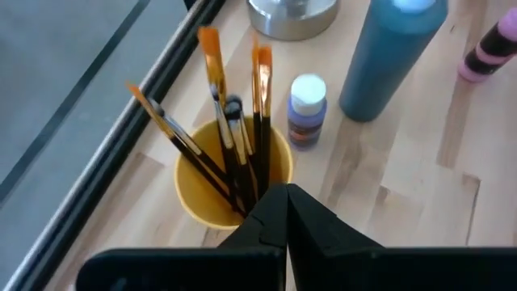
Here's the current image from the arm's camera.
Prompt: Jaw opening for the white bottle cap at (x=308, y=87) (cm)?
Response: Something like 2.5 cm.

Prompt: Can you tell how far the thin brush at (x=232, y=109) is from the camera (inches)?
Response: That's 6.8 in.

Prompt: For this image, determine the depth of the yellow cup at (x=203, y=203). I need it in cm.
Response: It's about 19.5 cm away.

